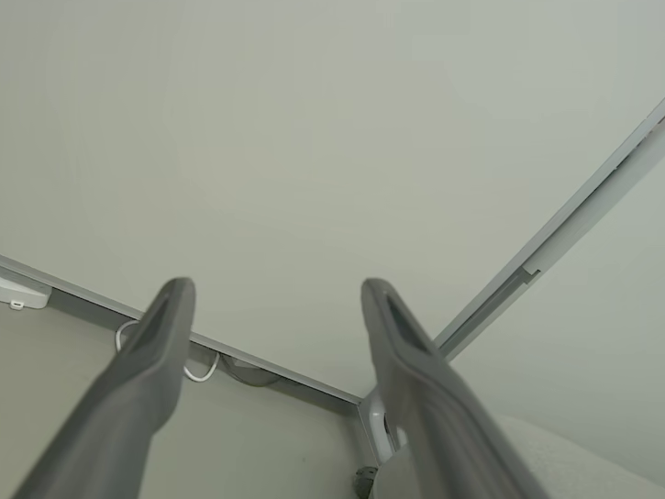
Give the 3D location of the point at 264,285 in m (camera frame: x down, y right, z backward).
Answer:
(0.064, -0.120, -0.788)

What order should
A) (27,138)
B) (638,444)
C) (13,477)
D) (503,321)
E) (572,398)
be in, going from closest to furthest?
(13,477) < (27,138) < (503,321) < (572,398) < (638,444)

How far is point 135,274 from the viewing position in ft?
2.414

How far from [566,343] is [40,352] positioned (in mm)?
1001

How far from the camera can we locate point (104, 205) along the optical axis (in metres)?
0.668

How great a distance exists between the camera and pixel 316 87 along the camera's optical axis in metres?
0.640

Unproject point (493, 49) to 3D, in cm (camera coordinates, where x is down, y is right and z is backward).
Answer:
(-28.3, 22.7, -65.5)

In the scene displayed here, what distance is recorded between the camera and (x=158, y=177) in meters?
0.663

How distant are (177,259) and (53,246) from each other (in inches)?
7.77

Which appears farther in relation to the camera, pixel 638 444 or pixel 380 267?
pixel 638 444

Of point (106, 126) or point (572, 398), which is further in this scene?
point (572, 398)

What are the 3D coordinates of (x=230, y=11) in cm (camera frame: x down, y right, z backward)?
(-30.9, -13.2, -57.4)

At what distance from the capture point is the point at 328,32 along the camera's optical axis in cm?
60.8

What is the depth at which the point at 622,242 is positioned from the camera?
0.859 metres

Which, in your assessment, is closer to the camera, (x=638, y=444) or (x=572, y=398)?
(x=572, y=398)

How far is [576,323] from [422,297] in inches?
13.45

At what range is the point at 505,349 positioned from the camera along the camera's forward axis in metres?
0.961

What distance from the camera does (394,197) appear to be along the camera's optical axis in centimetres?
74.6

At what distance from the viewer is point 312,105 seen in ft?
2.137

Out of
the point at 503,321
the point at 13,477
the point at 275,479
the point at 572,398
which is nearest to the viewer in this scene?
the point at 13,477

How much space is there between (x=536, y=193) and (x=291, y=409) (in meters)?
0.627

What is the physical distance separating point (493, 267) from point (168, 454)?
2.120ft

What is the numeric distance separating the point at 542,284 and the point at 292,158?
543mm
